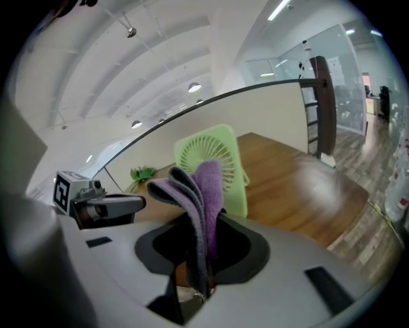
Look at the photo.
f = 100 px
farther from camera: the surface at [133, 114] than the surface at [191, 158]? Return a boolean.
true
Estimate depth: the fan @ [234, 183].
0.134m, roughly.
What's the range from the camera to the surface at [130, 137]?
4.713m or so.
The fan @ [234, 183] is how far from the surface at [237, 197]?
I'd say 0.023m.
